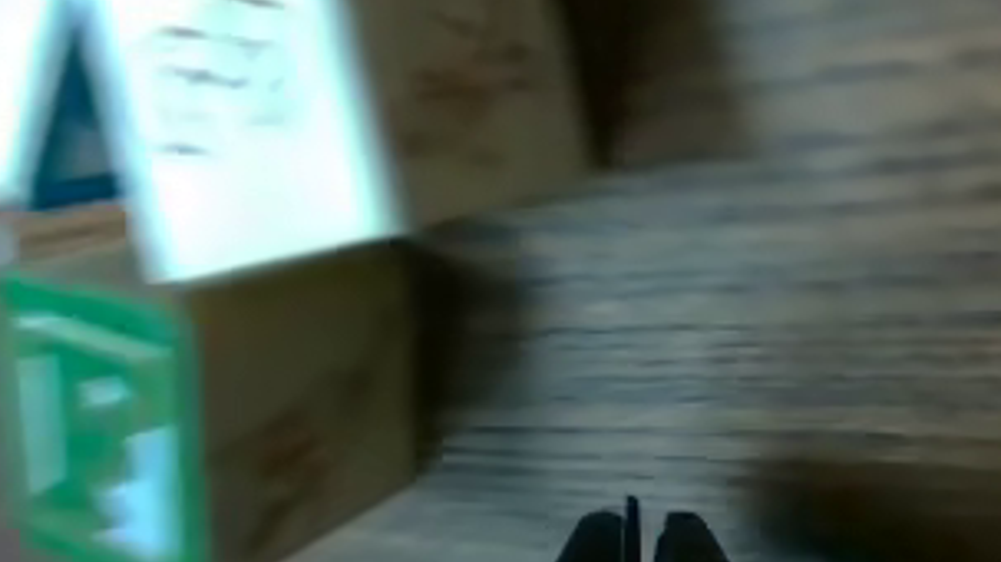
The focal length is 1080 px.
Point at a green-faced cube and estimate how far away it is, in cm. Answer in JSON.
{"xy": [209, 421], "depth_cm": 9.7}
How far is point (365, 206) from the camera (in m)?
0.080
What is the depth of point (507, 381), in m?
0.114
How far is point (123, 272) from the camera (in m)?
0.102
